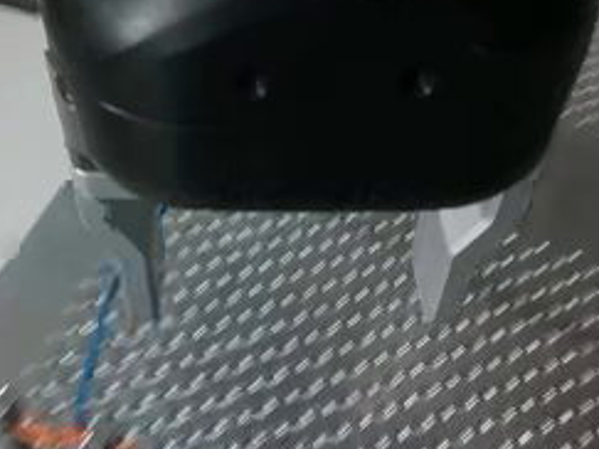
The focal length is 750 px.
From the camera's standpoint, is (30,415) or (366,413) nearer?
(30,415)

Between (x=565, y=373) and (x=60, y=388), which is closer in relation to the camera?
(x=60, y=388)

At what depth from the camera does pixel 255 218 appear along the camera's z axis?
47.8cm

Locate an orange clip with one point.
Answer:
(62, 437)

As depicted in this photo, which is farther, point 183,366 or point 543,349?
point 543,349

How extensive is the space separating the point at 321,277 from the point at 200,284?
74mm

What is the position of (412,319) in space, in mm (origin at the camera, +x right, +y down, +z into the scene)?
(65, 55, 439)

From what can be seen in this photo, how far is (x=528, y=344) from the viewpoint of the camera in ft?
1.439

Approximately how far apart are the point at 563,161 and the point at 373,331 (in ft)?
0.718

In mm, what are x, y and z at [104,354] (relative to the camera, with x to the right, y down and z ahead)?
(-103, 69, 388)

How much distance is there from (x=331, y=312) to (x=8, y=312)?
183mm

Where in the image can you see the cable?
(87, 371)

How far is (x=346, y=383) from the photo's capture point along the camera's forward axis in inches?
15.84

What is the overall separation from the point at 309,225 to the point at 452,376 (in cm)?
13.0

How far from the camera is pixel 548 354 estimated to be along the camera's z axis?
0.436 meters

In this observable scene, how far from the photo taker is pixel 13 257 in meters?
0.433

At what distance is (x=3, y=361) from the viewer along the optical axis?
381mm

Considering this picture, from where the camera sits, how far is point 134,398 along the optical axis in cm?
37.2

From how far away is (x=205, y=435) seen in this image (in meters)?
0.368
